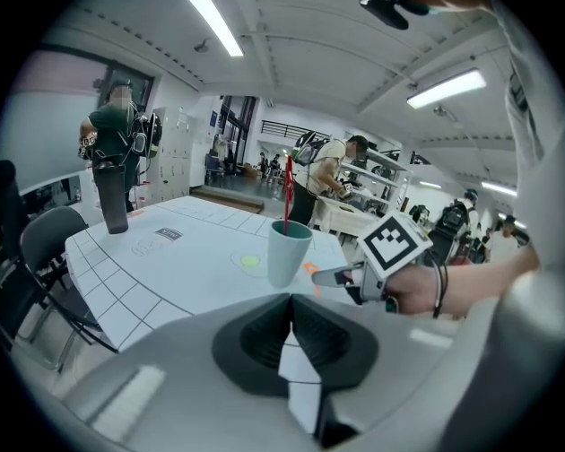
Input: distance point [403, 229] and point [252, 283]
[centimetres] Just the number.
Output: 26.9
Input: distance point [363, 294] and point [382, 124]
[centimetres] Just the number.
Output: 397.3
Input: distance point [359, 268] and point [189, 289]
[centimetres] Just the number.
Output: 28.9
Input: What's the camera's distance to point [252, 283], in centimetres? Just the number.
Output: 26.0
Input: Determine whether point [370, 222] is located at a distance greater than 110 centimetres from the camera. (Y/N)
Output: Y
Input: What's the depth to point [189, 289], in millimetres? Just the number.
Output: 206
